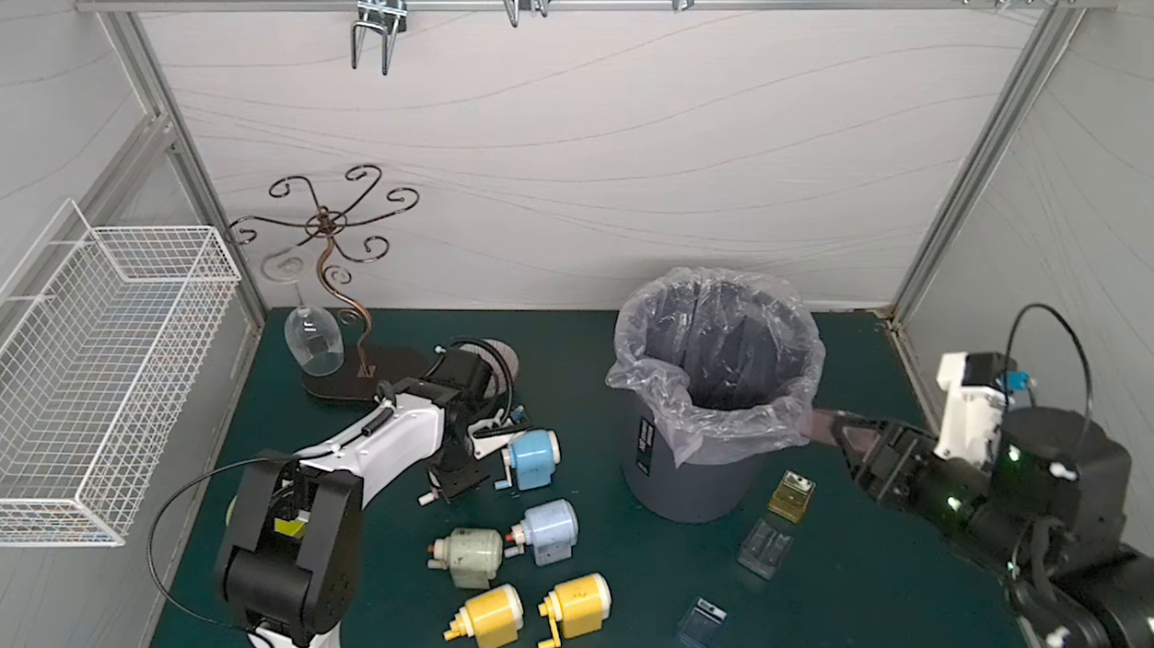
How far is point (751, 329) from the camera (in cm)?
88.6
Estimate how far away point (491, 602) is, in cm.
80.6
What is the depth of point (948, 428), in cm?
54.2
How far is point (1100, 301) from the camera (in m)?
0.822
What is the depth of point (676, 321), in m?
0.903
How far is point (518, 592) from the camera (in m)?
0.832
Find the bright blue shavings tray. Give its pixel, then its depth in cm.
(704, 625), 87.8 cm
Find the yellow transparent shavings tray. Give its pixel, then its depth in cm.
(792, 495), 99.8 cm
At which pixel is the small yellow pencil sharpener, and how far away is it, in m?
(494, 619), 0.804 m
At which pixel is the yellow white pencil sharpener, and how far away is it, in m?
(573, 609), 0.811 m
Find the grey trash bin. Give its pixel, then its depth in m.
(657, 485), 0.984 m
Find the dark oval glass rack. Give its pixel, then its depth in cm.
(355, 381), 111.6 cm
